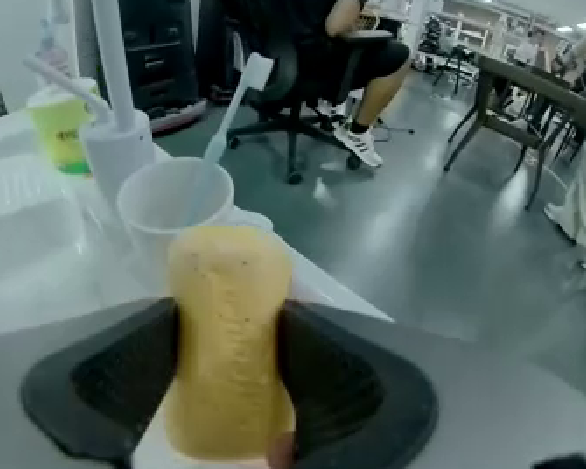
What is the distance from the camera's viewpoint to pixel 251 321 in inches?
3.83

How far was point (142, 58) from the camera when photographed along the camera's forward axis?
0.914 m

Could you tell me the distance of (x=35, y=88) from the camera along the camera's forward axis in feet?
1.774

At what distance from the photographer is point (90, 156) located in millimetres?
152

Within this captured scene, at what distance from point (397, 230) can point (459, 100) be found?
3057 millimetres

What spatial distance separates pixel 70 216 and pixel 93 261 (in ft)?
0.265

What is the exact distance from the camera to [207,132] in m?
1.320

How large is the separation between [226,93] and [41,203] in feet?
5.242

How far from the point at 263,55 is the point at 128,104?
34.66 inches

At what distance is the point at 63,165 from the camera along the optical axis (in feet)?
0.819

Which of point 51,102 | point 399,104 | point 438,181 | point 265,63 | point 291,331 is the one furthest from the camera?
point 399,104

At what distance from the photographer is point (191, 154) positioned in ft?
3.799

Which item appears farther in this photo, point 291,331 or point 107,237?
point 107,237

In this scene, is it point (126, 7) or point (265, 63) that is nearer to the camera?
point (265, 63)

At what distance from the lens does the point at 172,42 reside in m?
0.985

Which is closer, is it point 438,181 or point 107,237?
point 107,237

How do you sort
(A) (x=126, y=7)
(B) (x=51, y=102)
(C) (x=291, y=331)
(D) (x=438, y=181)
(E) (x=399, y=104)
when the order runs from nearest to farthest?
1. (C) (x=291, y=331)
2. (B) (x=51, y=102)
3. (A) (x=126, y=7)
4. (D) (x=438, y=181)
5. (E) (x=399, y=104)

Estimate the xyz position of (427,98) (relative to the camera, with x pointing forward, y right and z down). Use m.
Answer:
(2.705, 1.611, -1.459)

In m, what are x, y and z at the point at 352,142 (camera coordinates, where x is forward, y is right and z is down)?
(1.193, 0.289, -0.417)

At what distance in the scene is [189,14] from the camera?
966mm

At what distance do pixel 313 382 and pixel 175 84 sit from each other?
1.486 meters

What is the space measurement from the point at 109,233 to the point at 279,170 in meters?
0.993

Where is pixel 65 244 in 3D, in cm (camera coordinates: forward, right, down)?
(32.5, -35.1, 3.2)
